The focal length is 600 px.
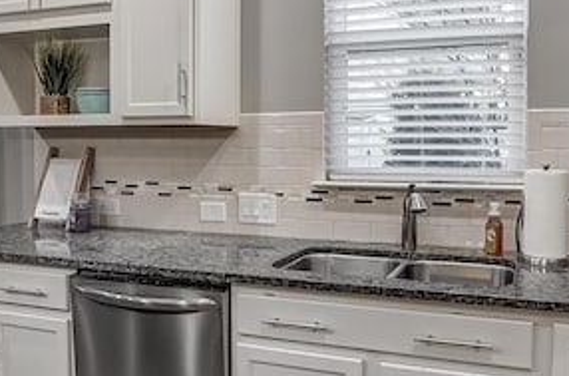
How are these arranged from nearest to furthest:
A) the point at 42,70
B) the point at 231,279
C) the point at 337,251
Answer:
1. the point at 231,279
2. the point at 337,251
3. the point at 42,70

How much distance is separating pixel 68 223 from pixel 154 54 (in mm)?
957

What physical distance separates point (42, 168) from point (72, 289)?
113 cm

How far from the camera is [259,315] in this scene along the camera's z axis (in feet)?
6.79

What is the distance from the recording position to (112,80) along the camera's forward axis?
2.66 metres

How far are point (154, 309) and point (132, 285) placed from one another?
0.44 ft

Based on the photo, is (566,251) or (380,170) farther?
(380,170)

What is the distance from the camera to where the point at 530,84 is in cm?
227

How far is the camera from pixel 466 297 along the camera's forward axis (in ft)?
5.73

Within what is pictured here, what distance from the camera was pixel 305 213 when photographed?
2.69 meters

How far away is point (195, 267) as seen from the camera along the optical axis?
7.12ft

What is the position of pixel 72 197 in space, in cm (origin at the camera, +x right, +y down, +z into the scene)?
(-100, 4, 299)

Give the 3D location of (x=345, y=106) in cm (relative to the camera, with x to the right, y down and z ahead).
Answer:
(27, -36, 261)

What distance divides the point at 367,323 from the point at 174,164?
1.42m

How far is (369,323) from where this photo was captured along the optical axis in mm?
1912

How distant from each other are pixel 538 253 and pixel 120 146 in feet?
6.65

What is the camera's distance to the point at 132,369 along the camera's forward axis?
2.26 meters

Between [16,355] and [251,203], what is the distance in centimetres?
110

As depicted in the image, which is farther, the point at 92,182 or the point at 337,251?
the point at 92,182

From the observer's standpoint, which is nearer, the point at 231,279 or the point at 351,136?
the point at 231,279

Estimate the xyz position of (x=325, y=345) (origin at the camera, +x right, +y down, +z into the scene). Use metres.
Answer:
(0.14, 0.50, 1.98)

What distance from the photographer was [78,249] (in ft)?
8.28

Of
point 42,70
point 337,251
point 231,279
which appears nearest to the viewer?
point 231,279
